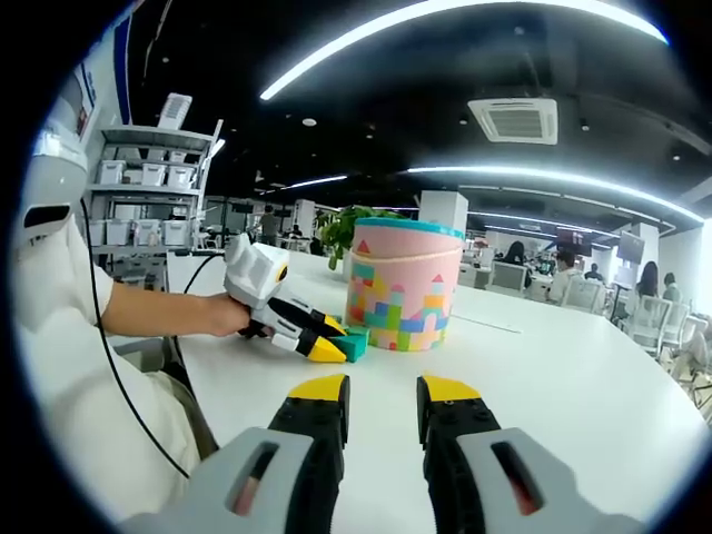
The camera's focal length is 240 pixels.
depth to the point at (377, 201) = 5.434 m.
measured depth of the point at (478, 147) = 2.990 m.
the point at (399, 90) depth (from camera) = 2.093 m.
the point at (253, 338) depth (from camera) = 0.320 m.
